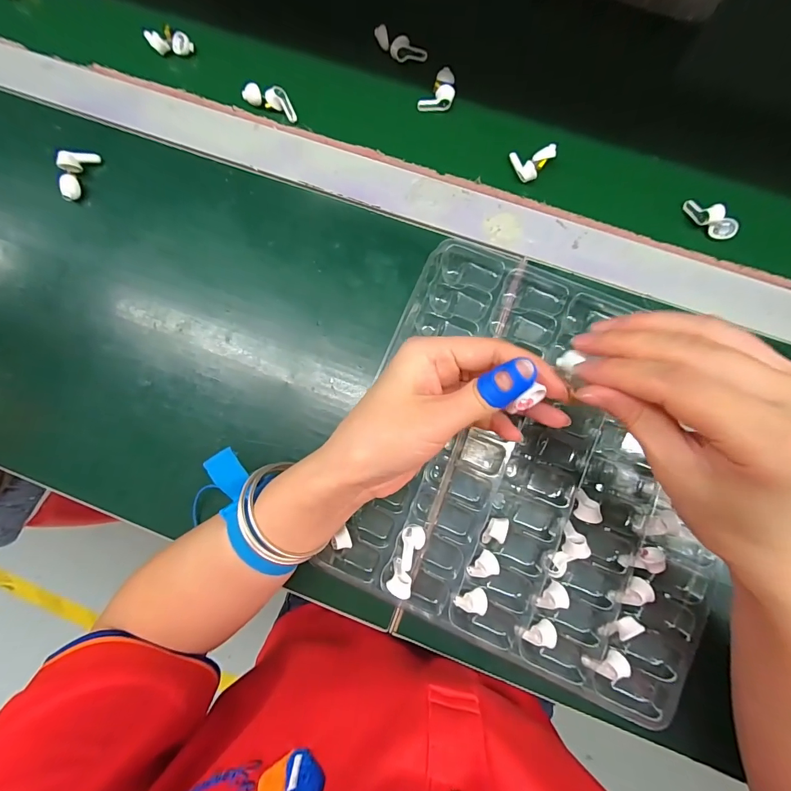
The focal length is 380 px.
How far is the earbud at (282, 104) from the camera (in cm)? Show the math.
Endpoints: (263, 95), (297, 116)
Actual span: about 3.5 cm
Apparent span = sqrt((297 - 263)^2 + (116 - 95)^2) = 40 px
Distance from the camera = focal length * actual span / apparent span = 380 * 3.5 / 40 = 33.2 cm
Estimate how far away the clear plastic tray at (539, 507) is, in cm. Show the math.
Endpoints: (320, 556), (682, 692)
Actual span: about 27.7 cm
Apparent span = sqrt((682 - 320)^2 + (692 - 556)^2) = 387 px
Distance from the camera = focal length * actual span / apparent span = 380 * 27.7 / 387 = 27.2 cm
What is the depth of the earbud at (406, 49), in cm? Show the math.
Endpoints: (389, 52), (427, 52)
Actual span: about 3.3 cm
Apparent span = 427 - 389 = 38 px
Distance from the camera = focal length * actual span / apparent span = 380 * 3.3 / 38 = 33.0 cm
